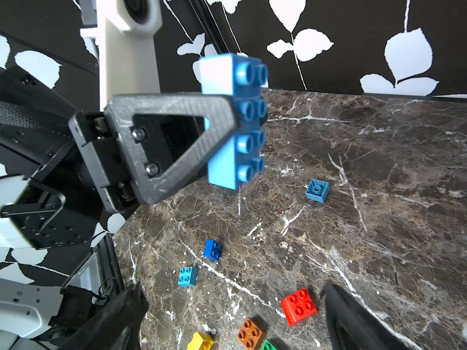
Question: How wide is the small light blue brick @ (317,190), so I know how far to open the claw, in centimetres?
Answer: 3.8

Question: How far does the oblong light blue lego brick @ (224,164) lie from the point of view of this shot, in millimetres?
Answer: 110

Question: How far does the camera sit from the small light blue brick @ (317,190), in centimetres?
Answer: 37.4

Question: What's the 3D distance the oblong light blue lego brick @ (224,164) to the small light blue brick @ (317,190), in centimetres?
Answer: 31.3

